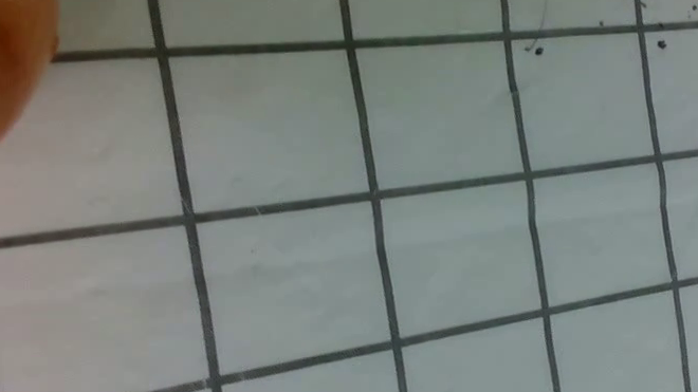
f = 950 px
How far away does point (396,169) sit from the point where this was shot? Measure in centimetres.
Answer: 25.4 centimetres, roughly.
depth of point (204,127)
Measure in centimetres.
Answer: 23.7 centimetres from the camera.
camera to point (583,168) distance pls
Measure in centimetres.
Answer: It's about 27.6 centimetres away.
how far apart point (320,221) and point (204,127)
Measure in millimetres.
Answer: approx 37 millimetres
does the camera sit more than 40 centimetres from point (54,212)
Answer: no
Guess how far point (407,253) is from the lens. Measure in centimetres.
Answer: Depth: 25.4 centimetres.
